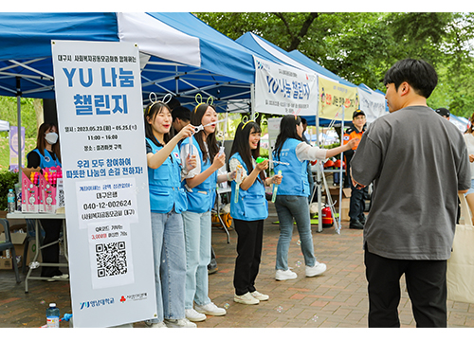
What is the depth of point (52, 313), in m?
3.559
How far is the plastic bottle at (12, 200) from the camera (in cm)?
539.8
